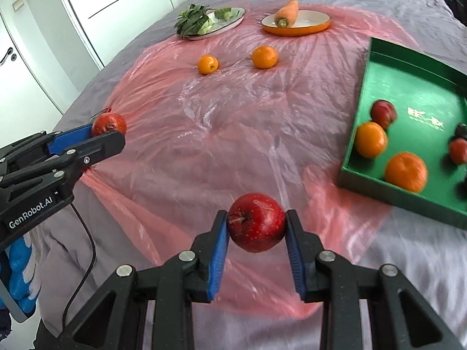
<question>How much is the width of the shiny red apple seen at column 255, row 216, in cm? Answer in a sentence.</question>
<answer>To fit around the shiny red apple seen at column 255, row 216, the fingers should spread 2.8 cm.</answer>
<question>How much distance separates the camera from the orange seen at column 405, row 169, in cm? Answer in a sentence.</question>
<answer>The orange seen at column 405, row 169 appears at a camera distance of 16.3 cm.</answer>
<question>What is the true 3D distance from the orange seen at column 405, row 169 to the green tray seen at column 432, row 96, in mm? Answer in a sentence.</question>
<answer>Measured in 3D, the distance from the orange seen at column 405, row 169 to the green tray seen at column 432, row 96 is 201 mm.</answer>
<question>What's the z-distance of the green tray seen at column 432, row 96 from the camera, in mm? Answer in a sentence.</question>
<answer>The green tray seen at column 432, row 96 lies at roughly 244 mm from the camera.</answer>
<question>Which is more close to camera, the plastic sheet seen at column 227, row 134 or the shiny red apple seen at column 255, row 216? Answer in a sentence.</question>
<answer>Comparing how far the plastic sheet seen at column 227, row 134 and the shiny red apple seen at column 255, row 216 are from the camera, the nearer is the shiny red apple.</answer>
